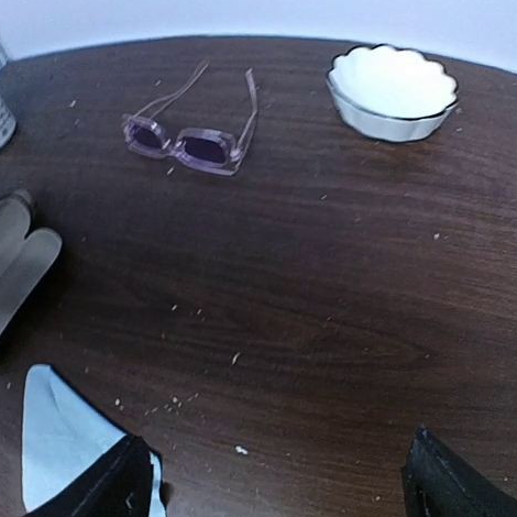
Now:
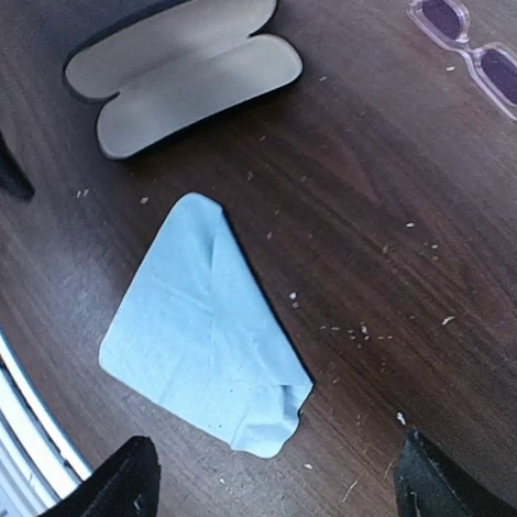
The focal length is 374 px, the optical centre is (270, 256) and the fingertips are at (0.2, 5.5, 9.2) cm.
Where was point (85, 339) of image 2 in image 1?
[14, 499]
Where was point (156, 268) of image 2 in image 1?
[32, 428]
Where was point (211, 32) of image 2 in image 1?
[2, 245]
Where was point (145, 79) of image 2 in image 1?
out of view
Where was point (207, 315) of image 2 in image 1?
[72, 443]
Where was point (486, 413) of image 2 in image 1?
[317, 407]
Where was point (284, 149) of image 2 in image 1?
[75, 305]
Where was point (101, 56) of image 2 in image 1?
out of view
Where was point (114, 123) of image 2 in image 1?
out of view
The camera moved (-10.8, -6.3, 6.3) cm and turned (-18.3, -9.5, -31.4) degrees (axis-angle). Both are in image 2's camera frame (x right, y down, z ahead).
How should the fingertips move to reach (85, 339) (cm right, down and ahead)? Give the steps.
In image 1: (14, 499)
Lens distortion: too large to triangulate
Depth by eye ≈ 23.0 cm
Right of the camera ≈ -12.7 cm
Down from the camera ≈ 5.6 cm
From the fingertips = (right, down, depth) - fingertips = (-12.7, 5.6, 23.0) - (0.2, 5.5, 9.2) = (-12.9, 0.1, 13.8) cm
Would closing now pinch that exact spot? no
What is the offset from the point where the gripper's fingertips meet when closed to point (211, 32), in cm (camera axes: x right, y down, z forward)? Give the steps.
In image 1: (2, 245)
Lens distortion: too large to triangulate
Depth by eye ≈ 23.8 cm
Right of the camera ≈ -4.3 cm
Down from the camera ≈ -16.5 cm
From the fingertips = (right, down, depth) - fingertips = (-4.3, -16.5, 23.8) - (0.2, 5.5, 9.2) = (-4.5, -22.0, 14.6) cm
Would closing now pinch that exact spot? no
